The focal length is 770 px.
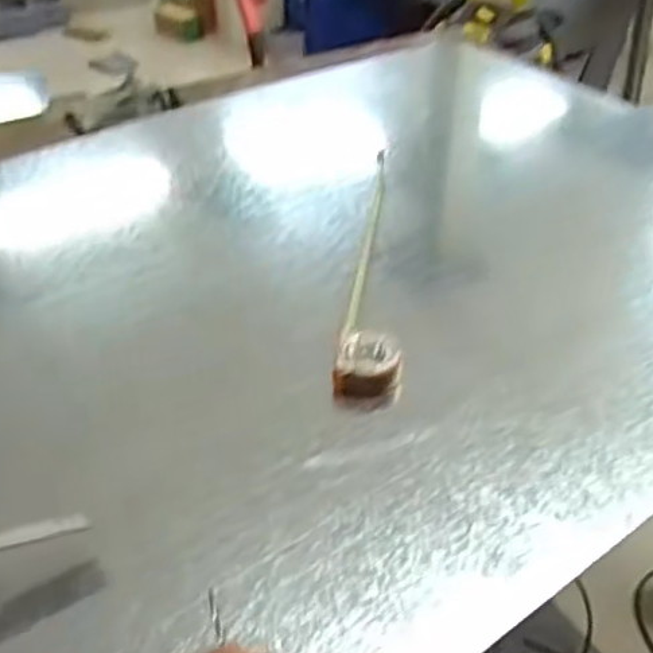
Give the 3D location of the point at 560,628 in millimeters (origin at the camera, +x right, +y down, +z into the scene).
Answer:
(375, 482, 1200)

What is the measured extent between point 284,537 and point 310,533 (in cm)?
1.9

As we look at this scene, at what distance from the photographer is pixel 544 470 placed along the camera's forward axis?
1.951 ft

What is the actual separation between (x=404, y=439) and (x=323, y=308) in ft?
0.597

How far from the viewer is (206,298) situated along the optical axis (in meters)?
0.787

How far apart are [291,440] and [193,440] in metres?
0.088

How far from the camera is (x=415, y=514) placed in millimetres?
559

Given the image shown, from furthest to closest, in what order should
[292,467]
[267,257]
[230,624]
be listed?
1. [267,257]
2. [292,467]
3. [230,624]

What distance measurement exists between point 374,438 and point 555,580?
0.591ft

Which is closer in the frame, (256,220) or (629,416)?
(629,416)

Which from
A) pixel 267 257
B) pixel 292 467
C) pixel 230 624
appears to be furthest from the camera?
pixel 267 257

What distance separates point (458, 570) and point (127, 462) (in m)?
0.285

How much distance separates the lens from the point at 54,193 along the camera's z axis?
2.976 feet

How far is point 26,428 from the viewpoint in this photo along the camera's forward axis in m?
0.659

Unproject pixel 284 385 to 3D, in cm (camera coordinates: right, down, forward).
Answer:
(-3.8, 5.4, 69.9)

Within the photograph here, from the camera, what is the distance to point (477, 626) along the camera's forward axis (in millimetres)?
488

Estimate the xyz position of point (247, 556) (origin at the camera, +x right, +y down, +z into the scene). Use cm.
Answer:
(-5.6, 16.2, 53.2)

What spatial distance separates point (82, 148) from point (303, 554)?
0.666 m

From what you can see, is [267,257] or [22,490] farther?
[267,257]

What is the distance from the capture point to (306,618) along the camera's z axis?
495mm

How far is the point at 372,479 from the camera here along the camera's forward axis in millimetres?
586

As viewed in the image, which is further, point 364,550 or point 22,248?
point 22,248

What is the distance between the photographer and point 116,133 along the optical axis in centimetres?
103.5
